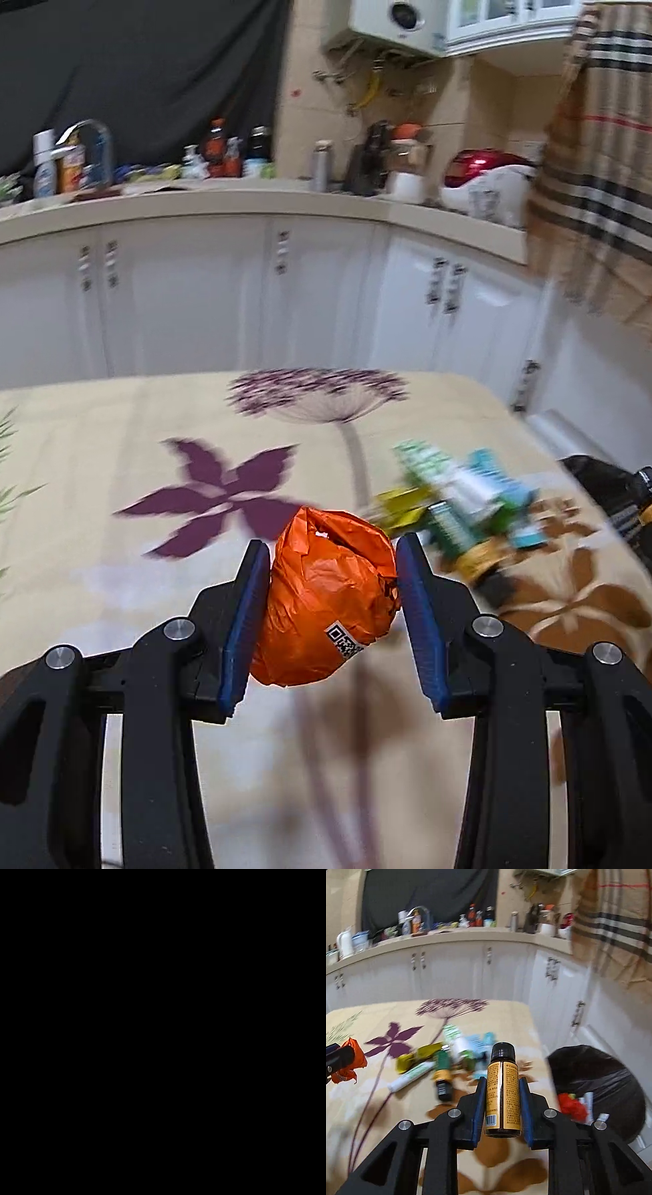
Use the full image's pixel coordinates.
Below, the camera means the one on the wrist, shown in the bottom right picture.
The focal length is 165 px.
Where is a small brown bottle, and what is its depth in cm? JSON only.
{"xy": [502, 1091], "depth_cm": 10.3}
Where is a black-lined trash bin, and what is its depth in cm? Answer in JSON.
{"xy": [599, 1080], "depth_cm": 37.6}
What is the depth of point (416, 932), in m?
1.156
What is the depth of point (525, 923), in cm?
122.2
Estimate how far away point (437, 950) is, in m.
0.887
